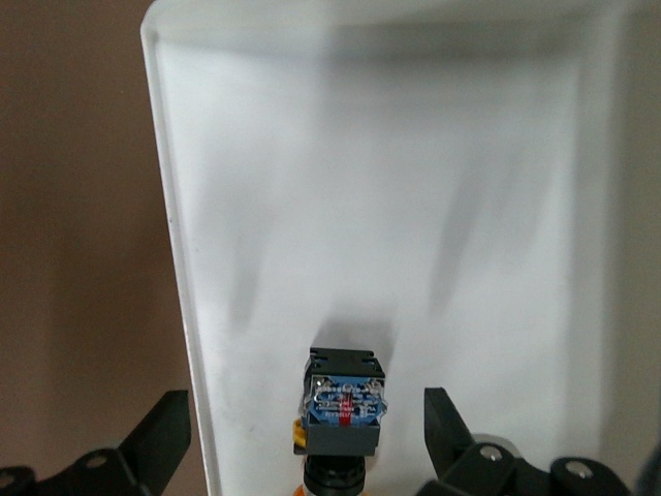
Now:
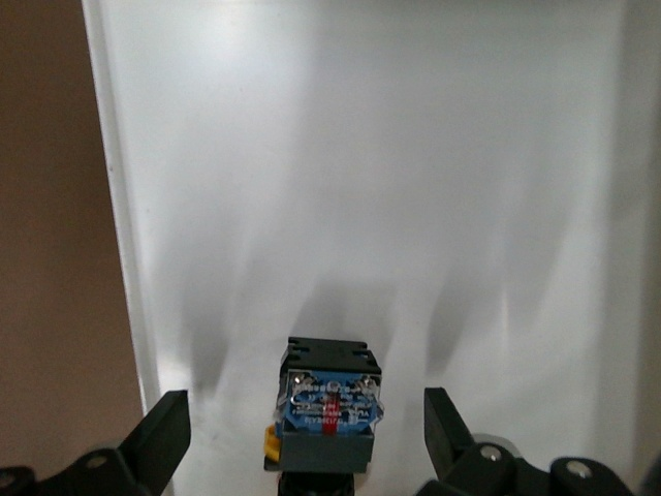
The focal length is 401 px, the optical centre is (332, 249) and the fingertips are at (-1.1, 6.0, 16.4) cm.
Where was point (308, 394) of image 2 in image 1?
[327, 394]
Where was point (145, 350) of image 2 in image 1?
[196, 361]
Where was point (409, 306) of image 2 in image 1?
[407, 320]
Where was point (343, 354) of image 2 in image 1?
[354, 362]
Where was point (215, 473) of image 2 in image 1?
[253, 458]
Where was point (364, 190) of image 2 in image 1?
[366, 229]
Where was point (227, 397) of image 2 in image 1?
[262, 397]
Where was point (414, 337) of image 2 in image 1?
[412, 344]
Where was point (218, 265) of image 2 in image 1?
[253, 291]
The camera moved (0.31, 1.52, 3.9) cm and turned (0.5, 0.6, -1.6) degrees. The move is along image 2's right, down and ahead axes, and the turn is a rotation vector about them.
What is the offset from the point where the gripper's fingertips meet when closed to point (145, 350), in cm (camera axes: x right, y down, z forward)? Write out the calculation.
Same point in image 1: (196, 361)
Lens distortion: small
Corrected for the turn = (196, 361) rotated by (-0.5, -0.6, 1.6) degrees = (188, 361)
Parallax in x = 188 - 145 = 43 px
Pixels from centre = 188 - 332 = -144 px
Depth = (focal length × move right - pixels from centre × move ahead) / parallax = (401 × 0.31 - (-144) × 3.9) / 43 = (124.31 - (-561.6)) / 43 = 685.91 / 43 = 16.0 cm
Right of the camera ≈ -7.6 cm
Down from the camera ≈ 4.1 cm
From the fingertips = (right, down, depth) - fingertips = (-7.6, 4.1, 16.0) - (-1.1, 6.0, 16.4) = (-6.5, -1.9, -0.4) cm
If I closed now, would that point be between the fingertips? no
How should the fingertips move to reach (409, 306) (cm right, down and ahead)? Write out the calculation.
Same point in image 1: (407, 320)
Lens distortion: small
Corrected for the turn = (407, 320) rotated by (-0.5, -0.6, 1.6) degrees = (401, 325)
Parallax in y = 325 - 306 = 19 px
Pixels from centre = 325 - 249 = 76 px
Depth = (focal length × move down - pixels from centre × move ahead) / parallax = (401 × 1.52 - 76 × 3.9) / 19 = (609.52 - 296.4) / 19 = 313.12 / 19 = 16.5 cm
Right of the camera = (x - centre x) × depth / focal length = (409 - 332) × 16.5 / 401 = 3.2 cm
Down from the camera = (y - centre y) × depth / focal length = (306 - 249) × 16.5 / 401 = 2.3 cm
From the fingertips = (right, down, depth) - fingertips = (3.2, 2.3, 16.5) - (-1.1, 6.0, 16.4) = (4.3, -3.7, 0.1) cm
If I closed now, would that point be between the fingertips? no
